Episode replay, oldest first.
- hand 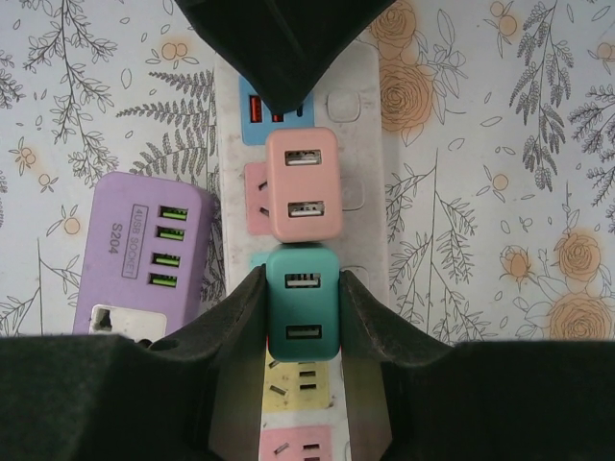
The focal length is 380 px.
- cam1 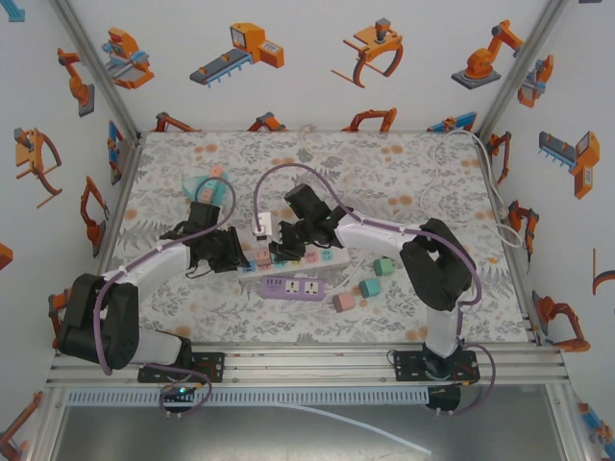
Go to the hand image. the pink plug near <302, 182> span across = 0.025 meters
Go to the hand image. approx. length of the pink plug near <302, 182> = 0.039 meters
